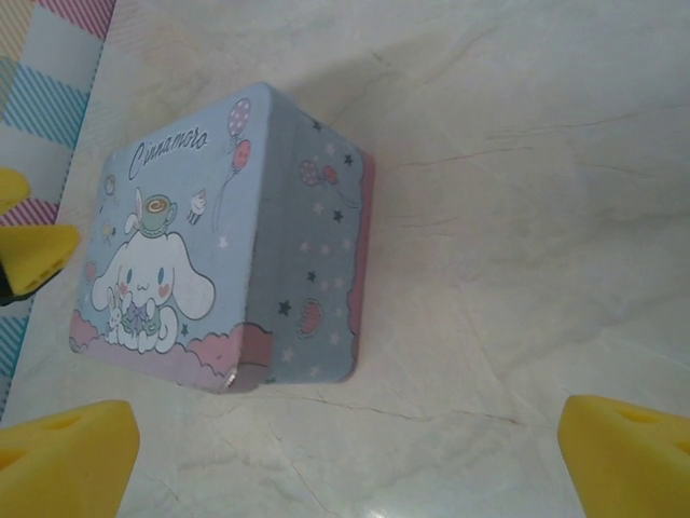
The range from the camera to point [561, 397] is 15 centimetres.
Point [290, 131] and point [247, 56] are 20 centimetres apart.
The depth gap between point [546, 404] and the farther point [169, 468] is 14 centimetres.
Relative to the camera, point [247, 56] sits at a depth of 33 centimetres.
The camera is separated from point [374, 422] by 20 centimetres.
